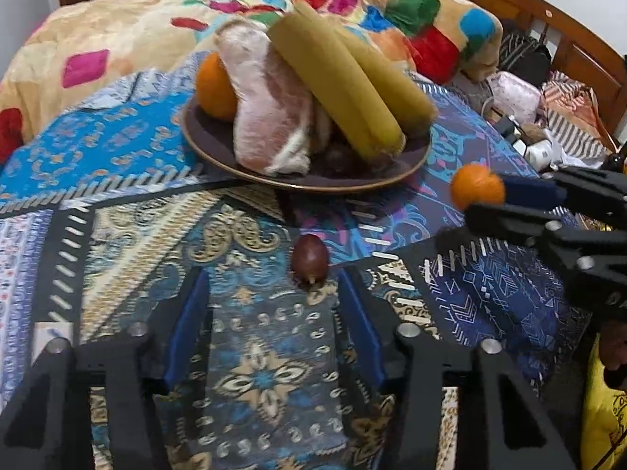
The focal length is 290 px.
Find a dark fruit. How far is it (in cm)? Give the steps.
Location: (309, 262)
Edge pixels: (309, 234), (309, 285)
Span in pixels = 285 − 234 = 51 px
True span ≈ 2.5 cm
Distance from the camera = focal length × true span / span in pixels = 290 × 2.5 / 51 = 14.2 cm
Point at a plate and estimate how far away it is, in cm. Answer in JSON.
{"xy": [211, 137], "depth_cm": 20.5}
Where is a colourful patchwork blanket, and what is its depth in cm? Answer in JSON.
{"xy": [87, 45], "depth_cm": 43.0}
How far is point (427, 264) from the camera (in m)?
0.149
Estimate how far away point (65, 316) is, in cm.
11.7
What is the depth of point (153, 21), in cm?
51.1
